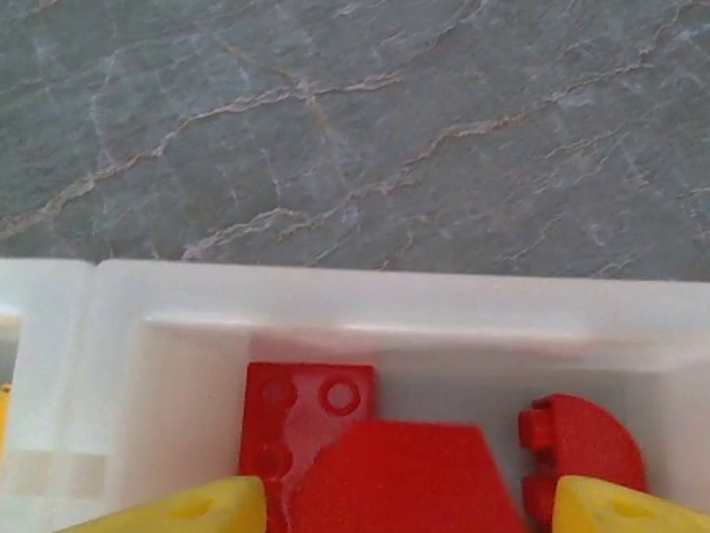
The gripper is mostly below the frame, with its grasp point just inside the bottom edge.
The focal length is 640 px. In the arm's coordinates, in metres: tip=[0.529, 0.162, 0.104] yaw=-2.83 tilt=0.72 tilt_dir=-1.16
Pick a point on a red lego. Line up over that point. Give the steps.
Red lego: pixel (299, 405)
Spot straight below the gripper: (420, 497)
Error right in the picture ≈ -0.031 m
Error up in the picture ≈ 0.018 m
Picture right, in the arm's axes = (cos(yaw), sin(yaw)) = (cos(-2.83), sin(-2.83)) = (-0.952, -0.307)
Picture up, in the arm's axes = (-sin(yaw), cos(yaw)) = (0.307, -0.952)
Move = error right · picture right + error up · picture up = -0.031 · (-0.952, -0.307) + 0.018 · (0.307, -0.952) = (0.035, -0.008) m
Goal = tip + move = (0.529, 0.162) + (0.035, -0.008) = (0.564, 0.154) m
Distance to move = √(0.035² + (-0.008)²) = 0.036 m
Lined up to begin with (within 0.02 m)? 0.036 ≥ 0.02, so no
